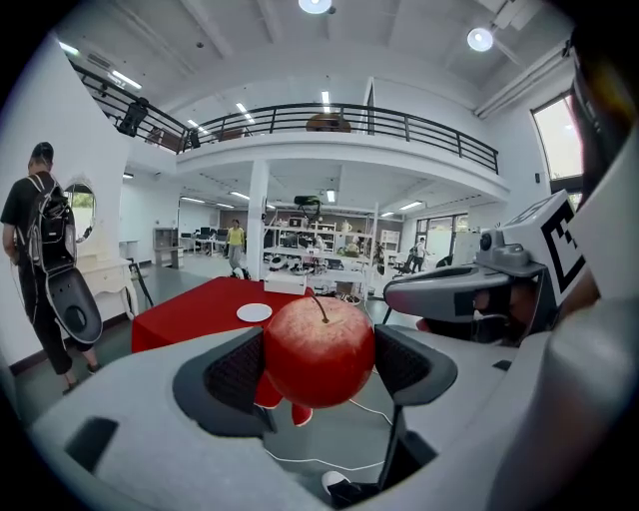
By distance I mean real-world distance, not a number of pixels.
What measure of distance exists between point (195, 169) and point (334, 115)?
3.170 metres

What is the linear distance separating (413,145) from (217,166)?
3807 millimetres

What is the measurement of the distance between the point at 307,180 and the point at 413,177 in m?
2.832

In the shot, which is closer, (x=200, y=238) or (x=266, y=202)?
(x=266, y=202)

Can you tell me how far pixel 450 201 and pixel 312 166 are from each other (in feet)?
15.095

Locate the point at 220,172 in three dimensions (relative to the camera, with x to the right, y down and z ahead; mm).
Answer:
(-2665, -2212, 3341)

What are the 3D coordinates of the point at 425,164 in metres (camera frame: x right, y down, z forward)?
(1.886, -1.592, 2.102)

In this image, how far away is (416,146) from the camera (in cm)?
200.4

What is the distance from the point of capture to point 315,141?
216.7 centimetres

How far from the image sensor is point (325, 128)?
2.379 meters

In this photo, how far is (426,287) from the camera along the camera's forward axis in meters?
0.103

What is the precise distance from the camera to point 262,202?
8.207ft

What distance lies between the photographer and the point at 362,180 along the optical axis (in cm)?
364.5

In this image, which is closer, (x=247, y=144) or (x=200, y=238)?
(x=247, y=144)

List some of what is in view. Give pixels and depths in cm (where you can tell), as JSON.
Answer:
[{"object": "red apple", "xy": [319, 348]}, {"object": "white plate", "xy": [254, 312], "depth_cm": 62.1}]

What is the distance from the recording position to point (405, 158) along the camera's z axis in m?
2.129

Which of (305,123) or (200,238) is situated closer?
(305,123)

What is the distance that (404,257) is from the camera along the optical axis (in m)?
5.591
